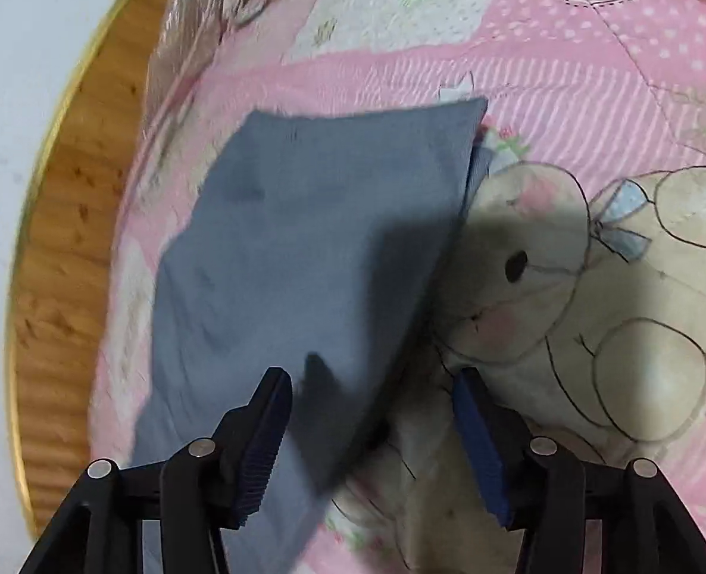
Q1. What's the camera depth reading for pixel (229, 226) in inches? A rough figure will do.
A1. 9

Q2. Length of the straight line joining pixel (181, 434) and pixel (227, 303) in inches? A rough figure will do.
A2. 4

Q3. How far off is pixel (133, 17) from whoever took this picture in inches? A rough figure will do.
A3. 15

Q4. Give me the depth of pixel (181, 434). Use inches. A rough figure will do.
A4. 9

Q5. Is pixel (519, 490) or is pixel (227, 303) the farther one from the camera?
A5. pixel (227, 303)

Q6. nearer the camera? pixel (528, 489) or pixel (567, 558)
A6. pixel (567, 558)

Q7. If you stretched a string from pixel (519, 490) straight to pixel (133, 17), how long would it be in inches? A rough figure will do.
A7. 27

